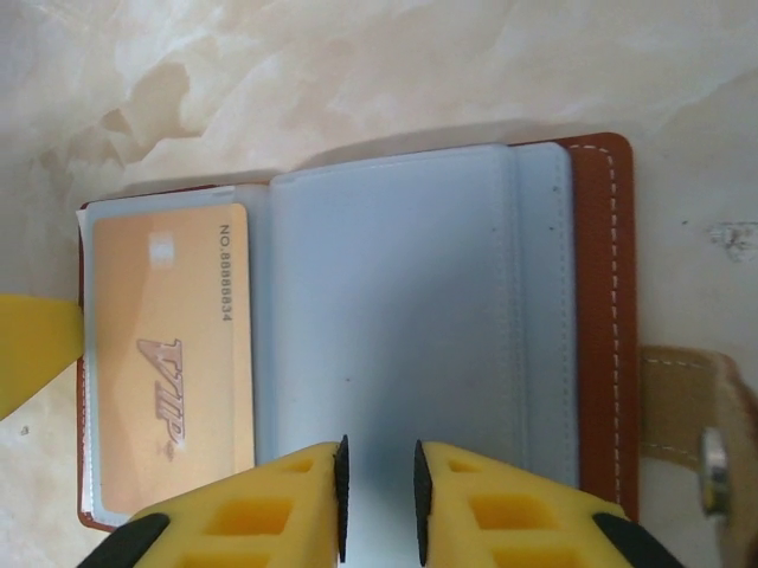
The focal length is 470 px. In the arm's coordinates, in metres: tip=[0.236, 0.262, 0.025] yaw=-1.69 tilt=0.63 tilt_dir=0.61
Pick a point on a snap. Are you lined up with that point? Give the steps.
Snap: at (714, 471)
Going straight down, the gripper lands at: (397, 453)
Error right in the image ≈ 0.058 m
Error up in the image ≈ 0.001 m
Image right, in the arm's axes = (cos(yaw), sin(yaw)) = (cos(-1.69), sin(-1.69)) = (-0.119, -0.993)
Image up, in the arm's axes = (-sin(yaw), cos(yaw)) = (0.993, -0.119)
Move = error right × image right + error up × image up = 0.058 × (-0.119, -0.993) + 0.001 × (0.993, -0.119) = (-0.006, -0.058) m
Target = tip + move = (0.236, 0.262) + (-0.006, -0.058) = (0.230, 0.204) m
Length of the move = √((-0.006)² + (-0.058)²) = 0.058 m
Lined up (within 0.02 m)? 0.058 ≥ 0.02, so no
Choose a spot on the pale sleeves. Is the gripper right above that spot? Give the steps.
Pale sleeves: at (391, 308)
Going straight down, the gripper lands at: (397, 453)
Error right in the image ≈ -0.001 m
Error up in the image ≈ 0.031 m
Image right, in the arm's axes = (cos(yaw), sin(yaw)) = (cos(-1.69), sin(-1.69)) = (-0.119, -0.993)
Image up, in the arm's axes = (-sin(yaw), cos(yaw)) = (0.993, -0.119)
Move = error right × image right + error up × image up = -0.001 × (-0.119, -0.993) + 0.031 × (0.993, -0.119) = (0.031, -0.003) m
Target = tip + move = (0.236, 0.262) + (0.031, -0.003) = (0.267, 0.259) m
Length of the move = √(0.031² + (-0.003)²) = 0.031 m
Lined up (within 0.02 m)? 0.031 ≥ 0.02, so no
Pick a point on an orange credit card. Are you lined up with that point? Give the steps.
Orange credit card: at (172, 356)
Going straight down, the gripper lands at: (397, 453)
Error right in the image ≈ -0.064 m
Error up in the image ≈ 0.018 m
Image right, in the arm's axes = (cos(yaw), sin(yaw)) = (cos(-1.69), sin(-1.69)) = (-0.119, -0.993)
Image up, in the arm's axes = (-sin(yaw), cos(yaw)) = (0.993, -0.119)
Move = error right × image right + error up × image up = -0.064 × (-0.119, -0.993) + 0.018 × (0.993, -0.119) = (0.025, 0.061) m
Target = tip + move = (0.236, 0.262) + (0.025, 0.061) = (0.261, 0.323) m
Length of the move = √(0.025² + 0.061²) = 0.066 m
Lined up (within 0.02 m)? 0.066 ≥ 0.02, so no
